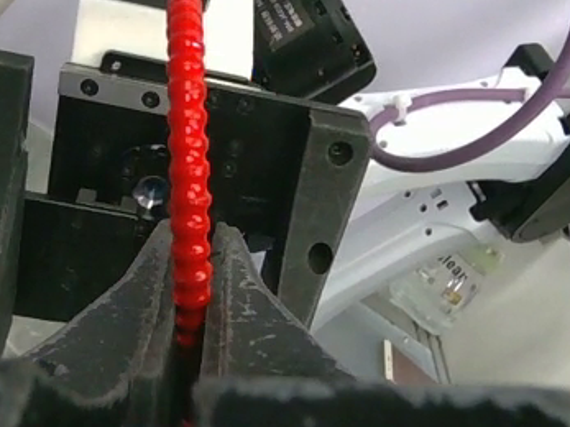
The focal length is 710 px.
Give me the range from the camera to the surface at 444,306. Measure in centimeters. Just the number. 115.6
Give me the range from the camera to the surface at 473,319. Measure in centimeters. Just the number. 144.3
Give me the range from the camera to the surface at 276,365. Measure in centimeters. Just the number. 7.9
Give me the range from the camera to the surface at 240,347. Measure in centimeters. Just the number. 8.4
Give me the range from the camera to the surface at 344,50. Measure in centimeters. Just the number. 29.2
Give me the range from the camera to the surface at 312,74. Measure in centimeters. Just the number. 29.3
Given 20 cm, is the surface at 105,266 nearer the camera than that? No
